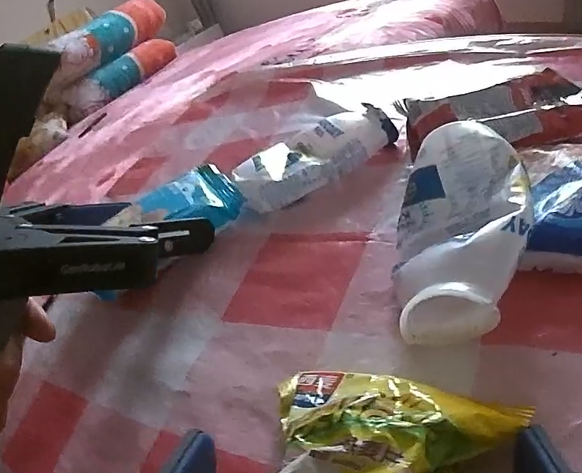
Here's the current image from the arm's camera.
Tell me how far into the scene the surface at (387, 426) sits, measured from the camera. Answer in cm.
10 centimeters

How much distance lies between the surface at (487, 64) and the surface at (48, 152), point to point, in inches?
67 inches

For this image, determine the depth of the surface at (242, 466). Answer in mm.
135 millimeters

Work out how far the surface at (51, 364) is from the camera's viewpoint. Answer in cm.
23 centimeters

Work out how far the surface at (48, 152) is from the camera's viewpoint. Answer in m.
1.56 meters

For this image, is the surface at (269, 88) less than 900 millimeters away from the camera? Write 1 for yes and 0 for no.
1

